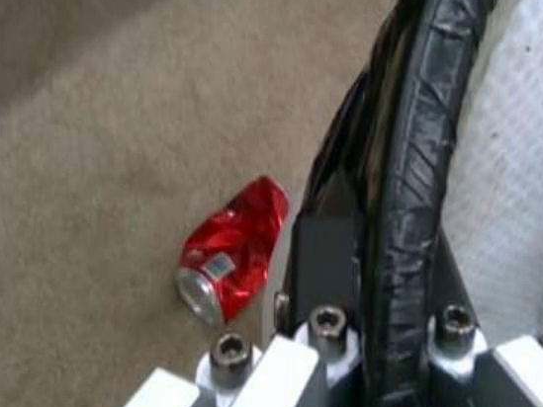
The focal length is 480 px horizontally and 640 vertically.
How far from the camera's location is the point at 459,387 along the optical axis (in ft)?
0.273

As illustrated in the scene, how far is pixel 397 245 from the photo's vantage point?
0.087 m

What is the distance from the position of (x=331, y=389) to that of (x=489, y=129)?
0.063 meters

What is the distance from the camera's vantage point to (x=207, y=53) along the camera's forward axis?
2.086ft

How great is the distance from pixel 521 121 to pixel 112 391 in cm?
37.2

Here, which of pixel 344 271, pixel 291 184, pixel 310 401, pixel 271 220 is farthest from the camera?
pixel 291 184

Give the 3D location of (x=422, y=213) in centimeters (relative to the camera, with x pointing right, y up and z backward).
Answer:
(2.8, -0.1, -8.7)

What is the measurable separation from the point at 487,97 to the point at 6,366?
0.391 meters

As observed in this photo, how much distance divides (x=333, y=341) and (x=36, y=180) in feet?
1.451

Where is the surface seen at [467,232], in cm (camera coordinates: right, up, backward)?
(5.4, -0.6, -12.8)

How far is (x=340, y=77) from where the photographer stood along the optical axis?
72.6cm

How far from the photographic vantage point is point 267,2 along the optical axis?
743 mm

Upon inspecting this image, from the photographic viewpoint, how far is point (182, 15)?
65.2 cm

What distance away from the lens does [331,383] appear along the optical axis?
86 mm

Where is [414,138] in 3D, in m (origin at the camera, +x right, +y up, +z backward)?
(0.027, 0.009, -0.087)

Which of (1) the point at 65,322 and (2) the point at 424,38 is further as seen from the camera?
(1) the point at 65,322

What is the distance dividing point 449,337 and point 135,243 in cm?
41.9

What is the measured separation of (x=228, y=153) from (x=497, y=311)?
1.466 feet

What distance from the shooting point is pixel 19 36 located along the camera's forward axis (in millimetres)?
534

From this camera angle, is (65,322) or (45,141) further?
(45,141)

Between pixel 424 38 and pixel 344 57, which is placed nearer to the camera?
pixel 424 38

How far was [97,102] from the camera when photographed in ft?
1.748

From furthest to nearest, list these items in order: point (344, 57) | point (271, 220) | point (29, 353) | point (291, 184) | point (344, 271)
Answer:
point (344, 57) → point (291, 184) → point (271, 220) → point (29, 353) → point (344, 271)
